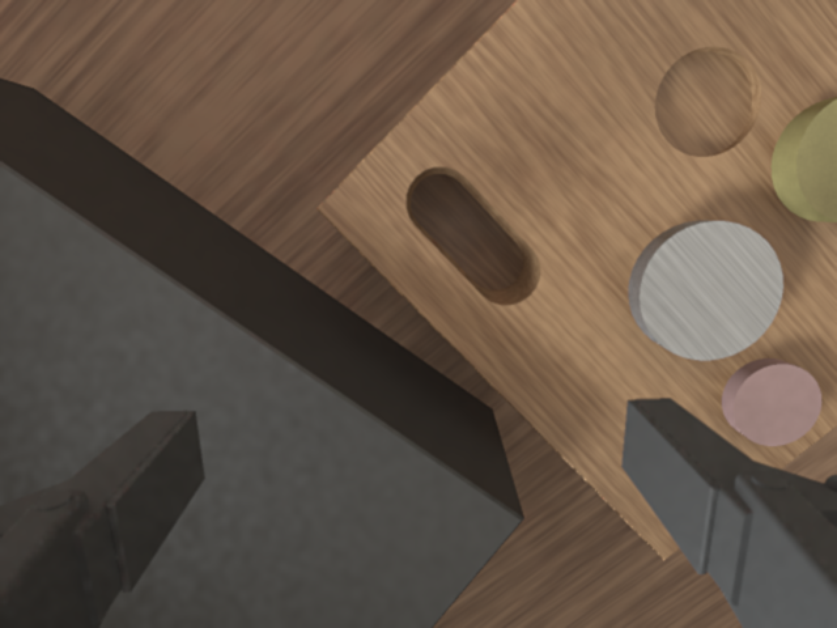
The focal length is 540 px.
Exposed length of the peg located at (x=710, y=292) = 0.009 metres
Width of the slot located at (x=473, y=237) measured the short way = 0.020 metres
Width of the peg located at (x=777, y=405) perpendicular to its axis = 0.026 metres
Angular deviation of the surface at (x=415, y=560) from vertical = 90 deg
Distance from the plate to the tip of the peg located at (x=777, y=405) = 0.007 metres
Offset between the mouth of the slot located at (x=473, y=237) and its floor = 0.032 metres
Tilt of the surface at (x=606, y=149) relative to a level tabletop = 0 deg
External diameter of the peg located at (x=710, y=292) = 0.040 metres
